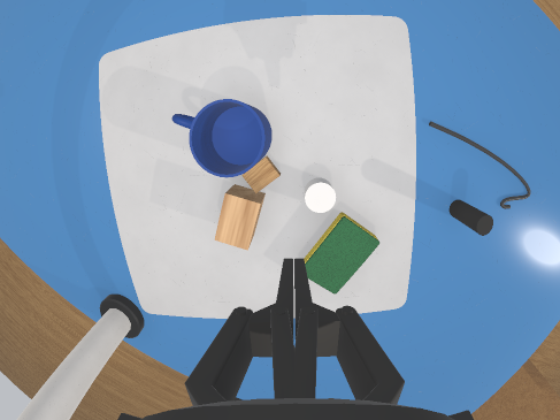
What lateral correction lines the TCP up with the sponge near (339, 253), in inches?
right by 2.4in
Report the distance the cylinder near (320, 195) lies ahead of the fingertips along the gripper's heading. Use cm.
18.5cm
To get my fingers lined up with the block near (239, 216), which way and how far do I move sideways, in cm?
left by 6.2cm
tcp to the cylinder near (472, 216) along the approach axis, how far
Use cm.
15.3cm
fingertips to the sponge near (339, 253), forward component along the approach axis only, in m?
0.192m
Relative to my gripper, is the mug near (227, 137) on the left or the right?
left
